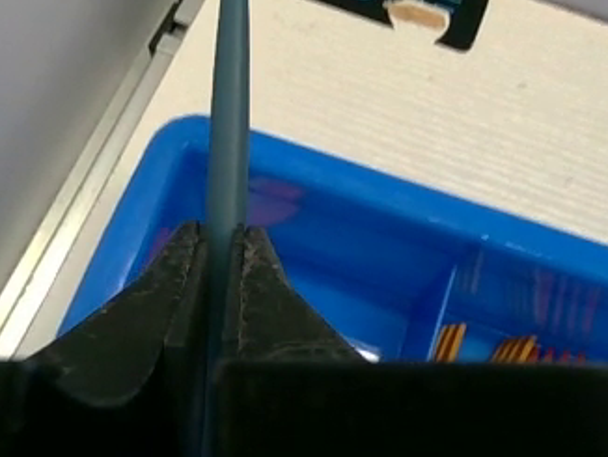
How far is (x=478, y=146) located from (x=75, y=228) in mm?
171

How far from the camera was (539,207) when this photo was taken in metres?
0.29

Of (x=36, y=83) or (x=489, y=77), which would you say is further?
(x=489, y=77)

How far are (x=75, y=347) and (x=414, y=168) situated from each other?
0.22 meters

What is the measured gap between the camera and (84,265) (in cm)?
29.0

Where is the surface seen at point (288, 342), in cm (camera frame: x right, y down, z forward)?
(-0.2, 1.3, 8.8)

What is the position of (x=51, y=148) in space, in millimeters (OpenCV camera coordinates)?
(-109, -34, 307)

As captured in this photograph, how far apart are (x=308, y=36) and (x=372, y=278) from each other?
11.2 centimetres

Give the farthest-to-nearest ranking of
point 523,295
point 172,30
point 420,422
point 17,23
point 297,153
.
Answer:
1. point 172,30
2. point 17,23
3. point 523,295
4. point 297,153
5. point 420,422

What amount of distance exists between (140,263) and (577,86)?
7.91 inches

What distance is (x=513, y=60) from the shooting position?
1.008ft

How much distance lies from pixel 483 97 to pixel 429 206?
121 mm

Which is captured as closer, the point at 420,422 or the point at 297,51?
the point at 420,422

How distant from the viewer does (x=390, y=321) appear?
0.27m

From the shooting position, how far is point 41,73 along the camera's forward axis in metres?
0.28

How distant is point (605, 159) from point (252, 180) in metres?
0.16

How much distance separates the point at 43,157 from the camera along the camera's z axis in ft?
1.00

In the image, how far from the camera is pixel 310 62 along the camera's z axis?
30.3cm

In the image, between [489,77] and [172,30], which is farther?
[172,30]

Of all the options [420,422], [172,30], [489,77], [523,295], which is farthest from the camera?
[172,30]

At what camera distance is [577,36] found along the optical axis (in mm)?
312

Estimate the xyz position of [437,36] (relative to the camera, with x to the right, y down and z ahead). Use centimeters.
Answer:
(5.6, -8.2, 30.9)

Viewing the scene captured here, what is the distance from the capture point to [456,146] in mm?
294
